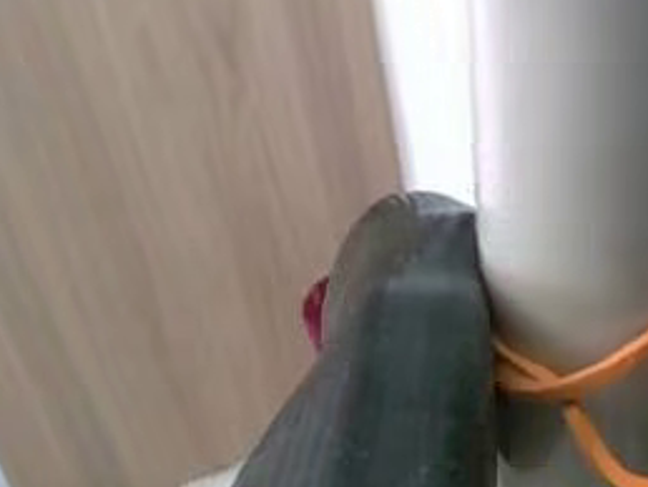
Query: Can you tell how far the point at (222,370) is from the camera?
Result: 45.1 inches
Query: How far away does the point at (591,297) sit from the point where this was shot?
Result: 2.8 inches
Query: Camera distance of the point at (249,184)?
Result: 40.7 inches
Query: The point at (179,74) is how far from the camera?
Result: 37.8 inches
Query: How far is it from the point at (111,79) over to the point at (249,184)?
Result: 6.5 inches
